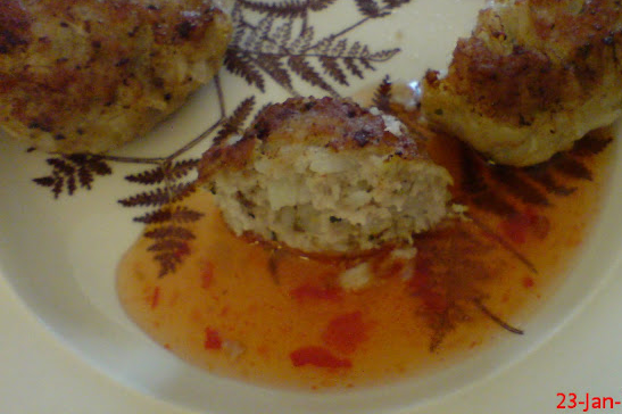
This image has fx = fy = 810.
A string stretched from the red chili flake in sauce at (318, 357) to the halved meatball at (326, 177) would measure 4.7 cm.
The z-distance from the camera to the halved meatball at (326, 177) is 20.2 cm.
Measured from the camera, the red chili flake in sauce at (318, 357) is 20.7 cm away.
